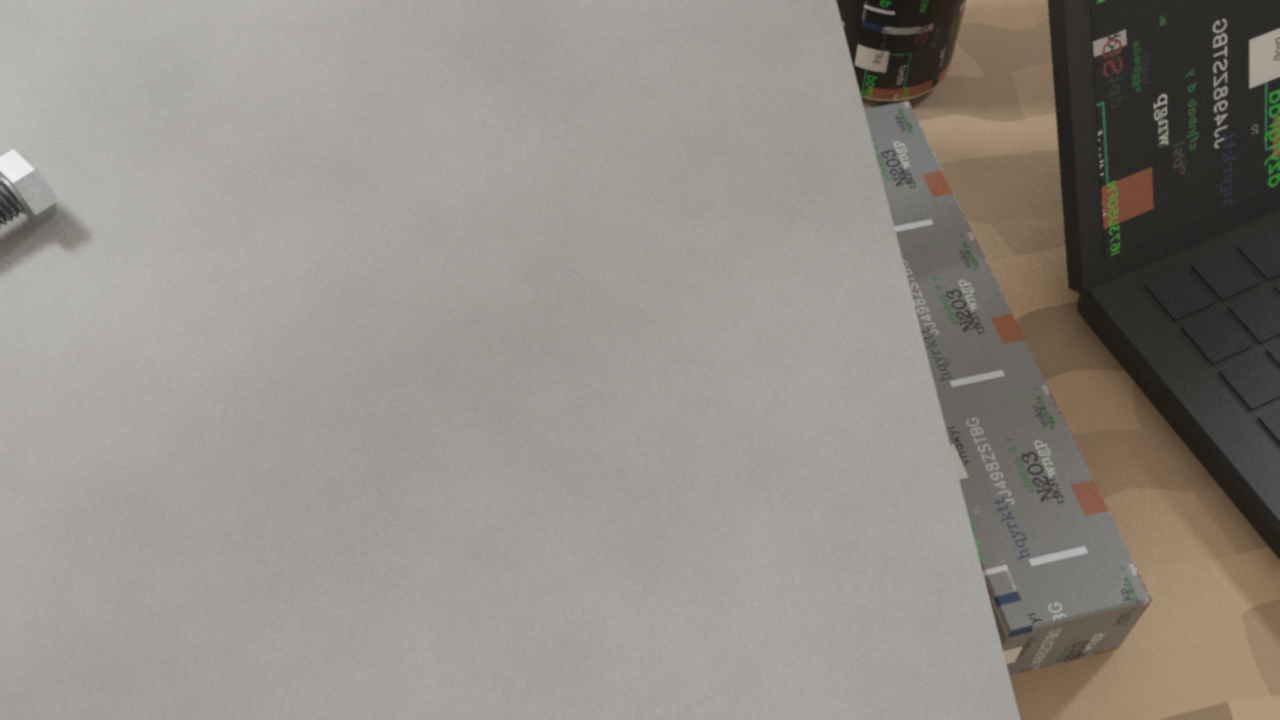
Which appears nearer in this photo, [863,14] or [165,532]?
[165,532]

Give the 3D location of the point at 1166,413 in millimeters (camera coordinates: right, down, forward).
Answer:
(167, 17, 447)

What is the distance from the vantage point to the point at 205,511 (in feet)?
0.77

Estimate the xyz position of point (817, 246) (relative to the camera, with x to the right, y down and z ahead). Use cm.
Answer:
(3.3, -2.1, 26.5)

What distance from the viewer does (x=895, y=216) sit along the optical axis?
454mm

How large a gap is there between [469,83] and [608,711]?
0.449 ft

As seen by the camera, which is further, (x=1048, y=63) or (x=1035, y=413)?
(x=1048, y=63)

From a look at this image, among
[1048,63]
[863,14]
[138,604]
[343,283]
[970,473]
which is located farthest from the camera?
[1048,63]

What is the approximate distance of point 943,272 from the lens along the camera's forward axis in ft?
1.45

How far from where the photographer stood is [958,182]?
20.01 inches

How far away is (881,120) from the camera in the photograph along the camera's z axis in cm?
47.7

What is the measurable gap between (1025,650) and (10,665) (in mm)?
267

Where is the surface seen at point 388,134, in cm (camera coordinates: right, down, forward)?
(-5.0, -4.5, 28.2)

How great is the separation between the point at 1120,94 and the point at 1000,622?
17.3 centimetres

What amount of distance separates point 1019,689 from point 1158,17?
20.8 centimetres

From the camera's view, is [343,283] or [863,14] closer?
[343,283]

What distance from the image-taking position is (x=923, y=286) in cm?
43.8

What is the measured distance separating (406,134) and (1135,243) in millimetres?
279

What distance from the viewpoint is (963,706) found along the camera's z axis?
214 millimetres

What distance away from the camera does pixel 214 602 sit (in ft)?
0.74

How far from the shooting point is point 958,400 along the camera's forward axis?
0.41m

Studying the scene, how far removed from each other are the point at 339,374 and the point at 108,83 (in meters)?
0.09

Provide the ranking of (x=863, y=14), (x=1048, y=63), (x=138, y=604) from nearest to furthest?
(x=138, y=604) → (x=863, y=14) → (x=1048, y=63)
